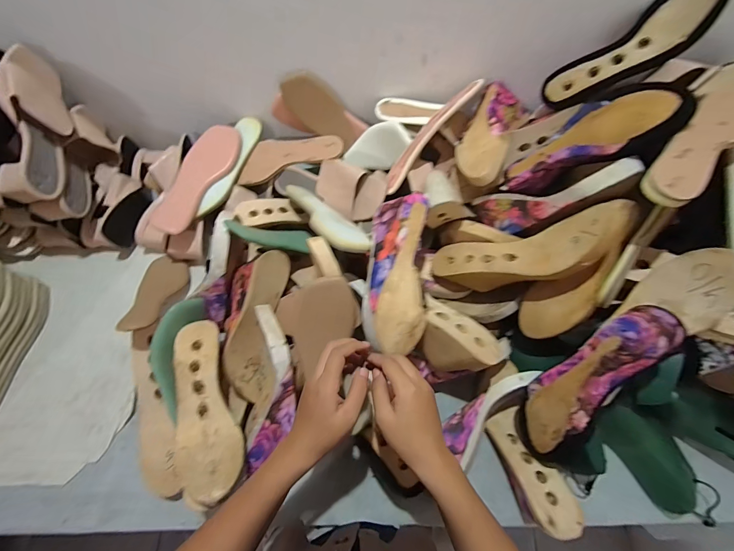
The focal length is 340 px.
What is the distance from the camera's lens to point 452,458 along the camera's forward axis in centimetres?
34.3

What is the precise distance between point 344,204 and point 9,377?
2.054 ft

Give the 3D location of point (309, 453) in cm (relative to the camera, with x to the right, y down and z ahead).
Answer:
(-5.8, 17.9, 34.1)

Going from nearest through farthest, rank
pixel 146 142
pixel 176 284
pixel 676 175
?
pixel 676 175 → pixel 176 284 → pixel 146 142

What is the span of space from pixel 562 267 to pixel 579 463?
10.90 inches

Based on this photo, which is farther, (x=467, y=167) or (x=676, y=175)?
(x=467, y=167)

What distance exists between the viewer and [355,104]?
629mm

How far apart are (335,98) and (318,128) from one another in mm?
67

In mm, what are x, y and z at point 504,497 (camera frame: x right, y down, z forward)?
(206, 332, 506)

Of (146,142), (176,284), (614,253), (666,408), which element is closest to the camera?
(614,253)

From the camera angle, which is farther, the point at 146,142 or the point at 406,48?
the point at 146,142

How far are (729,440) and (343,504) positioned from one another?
573 mm

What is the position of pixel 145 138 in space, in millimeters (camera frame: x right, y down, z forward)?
(-461, -285, 705)

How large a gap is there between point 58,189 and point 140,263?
168 mm

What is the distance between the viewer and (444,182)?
1.717 feet

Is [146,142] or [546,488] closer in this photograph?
[546,488]

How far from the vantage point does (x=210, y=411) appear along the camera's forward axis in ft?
1.539

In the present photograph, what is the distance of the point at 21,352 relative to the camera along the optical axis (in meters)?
0.571

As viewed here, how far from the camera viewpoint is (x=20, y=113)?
0.507 m

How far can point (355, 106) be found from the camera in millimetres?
631

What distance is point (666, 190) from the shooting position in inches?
14.71

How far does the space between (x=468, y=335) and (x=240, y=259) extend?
38.0 cm

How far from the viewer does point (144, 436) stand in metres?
0.506
